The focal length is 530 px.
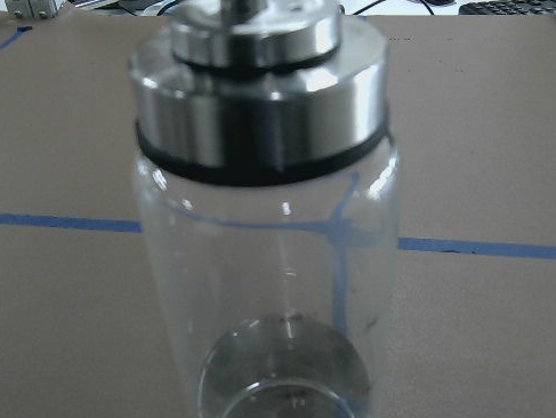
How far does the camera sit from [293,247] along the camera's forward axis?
0.139 metres

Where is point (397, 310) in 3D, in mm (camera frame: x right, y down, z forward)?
(59, 50, 264)

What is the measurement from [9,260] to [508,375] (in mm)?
265

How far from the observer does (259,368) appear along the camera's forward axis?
0.143 m

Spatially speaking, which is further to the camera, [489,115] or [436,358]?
[489,115]

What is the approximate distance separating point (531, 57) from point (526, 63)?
1.8cm

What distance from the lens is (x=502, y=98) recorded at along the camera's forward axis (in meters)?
0.438

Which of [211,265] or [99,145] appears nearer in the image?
[211,265]

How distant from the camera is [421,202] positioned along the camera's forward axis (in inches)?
13.05

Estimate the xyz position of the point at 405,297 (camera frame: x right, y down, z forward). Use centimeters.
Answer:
(6.4, 4.4, 27.0)

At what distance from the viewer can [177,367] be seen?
24.1cm

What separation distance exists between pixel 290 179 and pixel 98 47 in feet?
1.774

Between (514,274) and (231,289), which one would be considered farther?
(514,274)

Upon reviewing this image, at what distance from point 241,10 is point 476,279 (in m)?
0.227

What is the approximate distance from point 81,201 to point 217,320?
0.238 metres

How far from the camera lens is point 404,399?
225mm

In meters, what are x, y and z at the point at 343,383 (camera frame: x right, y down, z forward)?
(0.020, 0.054, 0.167)

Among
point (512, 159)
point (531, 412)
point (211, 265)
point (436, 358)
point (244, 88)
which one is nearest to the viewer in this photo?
point (244, 88)

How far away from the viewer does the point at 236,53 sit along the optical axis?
0.088 metres

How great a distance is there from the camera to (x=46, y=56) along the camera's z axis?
55.0 cm

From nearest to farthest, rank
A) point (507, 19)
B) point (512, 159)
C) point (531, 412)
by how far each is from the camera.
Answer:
1. point (531, 412)
2. point (512, 159)
3. point (507, 19)

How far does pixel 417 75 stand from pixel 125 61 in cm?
29.1

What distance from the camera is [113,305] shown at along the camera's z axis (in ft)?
0.889
